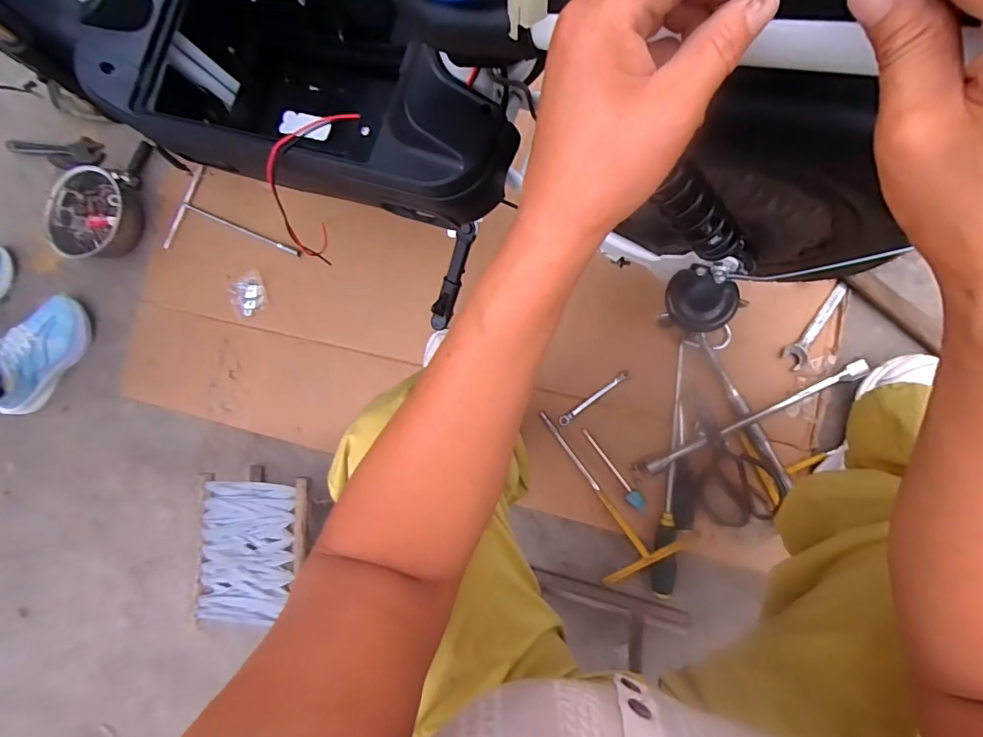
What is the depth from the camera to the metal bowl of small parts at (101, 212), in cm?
99.7
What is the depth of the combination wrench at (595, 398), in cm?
78.6
